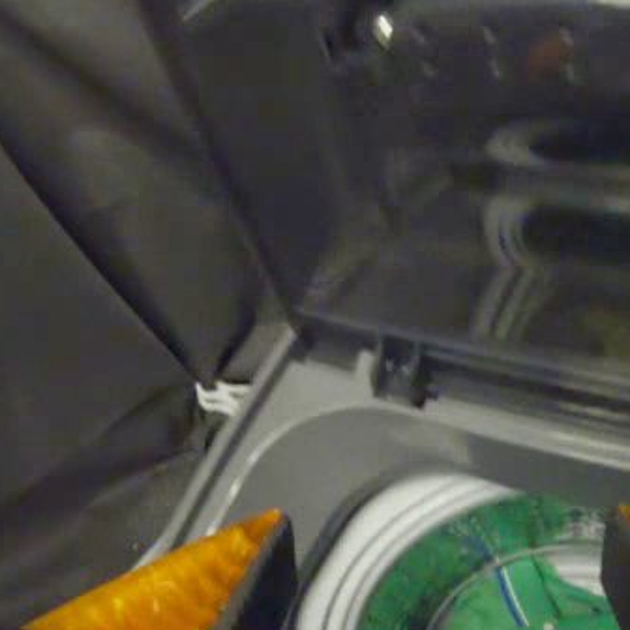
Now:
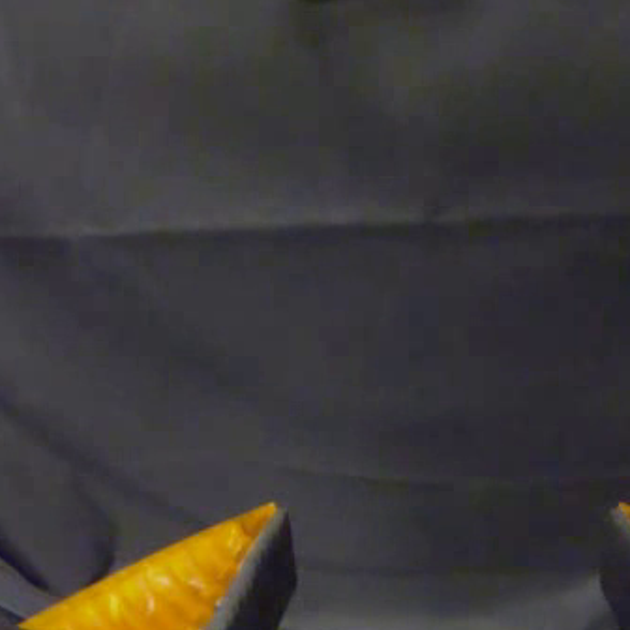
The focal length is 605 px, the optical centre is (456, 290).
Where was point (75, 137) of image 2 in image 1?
out of view
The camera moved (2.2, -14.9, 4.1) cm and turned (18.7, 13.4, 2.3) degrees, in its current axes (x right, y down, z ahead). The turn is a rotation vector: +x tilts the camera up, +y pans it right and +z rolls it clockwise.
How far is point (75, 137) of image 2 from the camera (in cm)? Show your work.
In image 1: out of view, so can't triangulate
Estimated depth ≈ 37.7 cm
